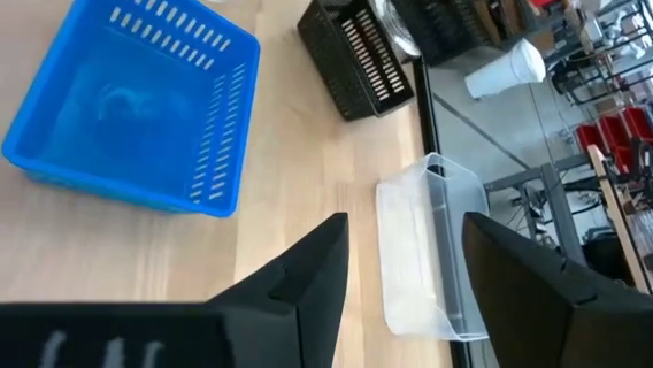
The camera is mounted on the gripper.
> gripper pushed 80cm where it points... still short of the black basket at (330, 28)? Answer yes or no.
No.
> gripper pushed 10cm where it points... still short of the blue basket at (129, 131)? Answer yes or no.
Yes.
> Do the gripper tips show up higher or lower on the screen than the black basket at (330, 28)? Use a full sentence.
In the image, the gripper tips appear lower than the black basket at (330, 28).
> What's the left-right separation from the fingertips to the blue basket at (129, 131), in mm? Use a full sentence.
The left/right displacement of the blue basket at (129, 131) relative to the tool tip is 176mm left.
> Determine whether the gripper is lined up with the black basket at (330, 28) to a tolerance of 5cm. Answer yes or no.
No.
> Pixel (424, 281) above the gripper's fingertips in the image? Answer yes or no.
No.
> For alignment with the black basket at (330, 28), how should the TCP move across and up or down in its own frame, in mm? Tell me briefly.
You'd move 53mm left and 51mm up.
